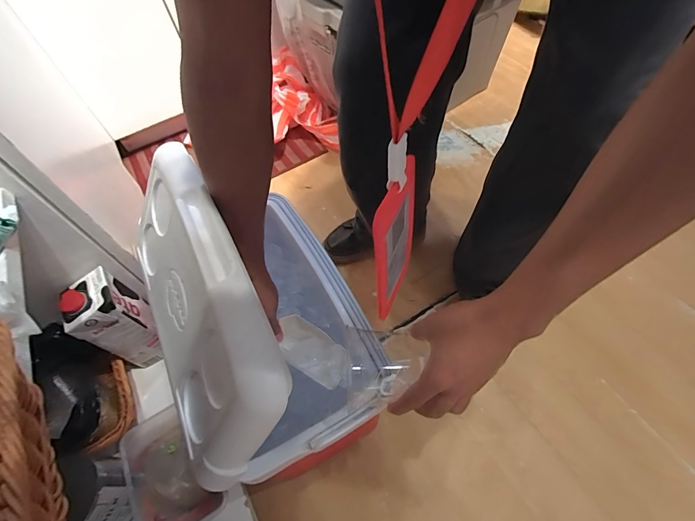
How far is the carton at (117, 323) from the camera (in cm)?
56.8
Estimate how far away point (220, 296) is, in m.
0.38
